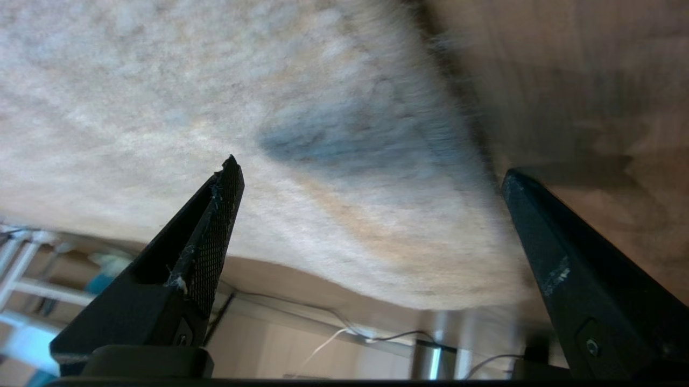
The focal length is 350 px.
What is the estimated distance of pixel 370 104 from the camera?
0.11 metres

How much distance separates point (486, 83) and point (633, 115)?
0.04 meters

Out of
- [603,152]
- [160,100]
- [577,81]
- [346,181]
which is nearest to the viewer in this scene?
[577,81]

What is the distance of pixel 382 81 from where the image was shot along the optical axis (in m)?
0.10

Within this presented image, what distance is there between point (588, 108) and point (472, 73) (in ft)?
0.11

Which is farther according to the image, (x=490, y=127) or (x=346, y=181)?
(x=346, y=181)

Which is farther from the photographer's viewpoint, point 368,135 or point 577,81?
point 368,135

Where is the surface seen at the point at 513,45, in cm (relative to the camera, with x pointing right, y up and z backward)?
(4.0, 3.7, -8.3)

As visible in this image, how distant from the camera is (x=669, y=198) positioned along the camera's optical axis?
124mm

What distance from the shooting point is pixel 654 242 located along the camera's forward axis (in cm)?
15.2

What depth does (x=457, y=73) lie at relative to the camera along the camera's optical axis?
0.309 ft

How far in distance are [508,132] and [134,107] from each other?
6.00 inches

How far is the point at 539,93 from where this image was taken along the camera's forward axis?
0.09 metres

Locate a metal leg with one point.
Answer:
(441,349)

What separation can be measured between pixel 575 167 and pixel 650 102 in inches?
1.35

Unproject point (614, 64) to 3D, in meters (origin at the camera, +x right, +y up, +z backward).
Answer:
(0.063, 0.032, -0.081)

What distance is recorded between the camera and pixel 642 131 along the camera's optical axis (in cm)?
9.8

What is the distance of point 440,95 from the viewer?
0.10m
